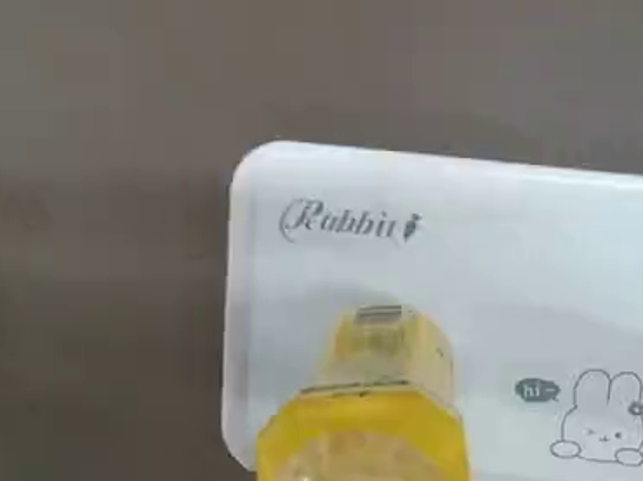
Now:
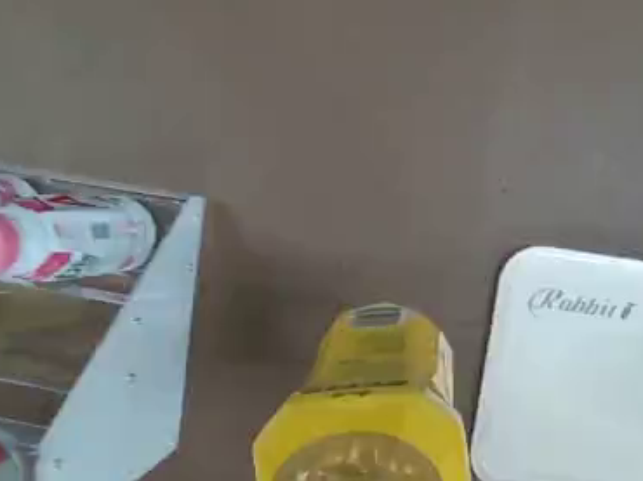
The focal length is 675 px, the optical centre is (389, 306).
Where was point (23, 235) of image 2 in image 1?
out of view
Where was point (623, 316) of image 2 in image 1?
[406, 235]
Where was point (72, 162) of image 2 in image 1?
out of view
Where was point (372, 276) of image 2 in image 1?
[74, 197]
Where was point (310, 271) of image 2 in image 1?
out of view
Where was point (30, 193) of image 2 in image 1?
out of view
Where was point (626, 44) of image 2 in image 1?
out of view
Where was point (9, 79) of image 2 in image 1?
out of view
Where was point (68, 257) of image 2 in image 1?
out of view
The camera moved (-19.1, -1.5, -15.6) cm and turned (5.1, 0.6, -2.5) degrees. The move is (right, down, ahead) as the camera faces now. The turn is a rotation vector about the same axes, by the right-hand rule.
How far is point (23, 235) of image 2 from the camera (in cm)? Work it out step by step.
Same point in image 1: out of view, so can't triangulate
Depth by eye ≈ 43.2 cm
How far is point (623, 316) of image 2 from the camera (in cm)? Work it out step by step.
Same point in image 1: (406, 235)
Lens distortion: small
Corrected for the turn = (406, 235) rotated by (-5.1, -0.6, 2.5) degrees = (401, 296)
Parallax in x = 401 - 623 = -222 px
Pixels from centre = 401 - 389 = 12 px
Depth = (focal length × move right - pixels from centre × move ahead) / parallax = (675 × (-19.1) - 12 × (-15.6)) / (-222) = (-12892.5 - (-187.2)) / (-222) = -12705.3 / (-222) = 57.2 cm
